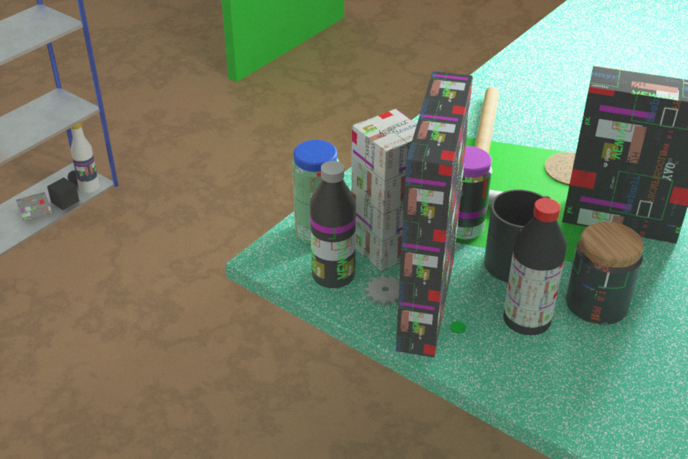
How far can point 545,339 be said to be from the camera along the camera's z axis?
1180mm

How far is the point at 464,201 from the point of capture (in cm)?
128.3

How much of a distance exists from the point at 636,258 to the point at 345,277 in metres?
0.378

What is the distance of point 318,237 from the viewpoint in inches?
47.38

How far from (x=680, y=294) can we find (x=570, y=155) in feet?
1.094

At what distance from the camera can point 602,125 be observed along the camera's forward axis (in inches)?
49.00

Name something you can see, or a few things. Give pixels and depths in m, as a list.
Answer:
- bottle (332, 229): 1.186 m
- coin (458, 327): 1.194 m

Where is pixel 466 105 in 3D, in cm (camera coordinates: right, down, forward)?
(14.1, -14.4, 105.9)

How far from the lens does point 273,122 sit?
3049 mm

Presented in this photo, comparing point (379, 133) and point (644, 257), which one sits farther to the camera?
point (644, 257)

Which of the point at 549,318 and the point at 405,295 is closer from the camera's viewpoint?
the point at 405,295

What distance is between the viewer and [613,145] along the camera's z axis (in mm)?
1259

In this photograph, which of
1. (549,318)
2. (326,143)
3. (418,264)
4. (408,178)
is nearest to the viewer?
(408,178)

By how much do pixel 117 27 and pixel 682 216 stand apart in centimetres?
275.9

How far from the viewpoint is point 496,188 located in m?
1.428

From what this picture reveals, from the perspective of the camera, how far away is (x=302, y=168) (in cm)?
124.1

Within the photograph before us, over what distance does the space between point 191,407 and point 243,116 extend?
4.075 ft

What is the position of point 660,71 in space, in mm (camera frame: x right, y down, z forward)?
(592, -296, 1712)
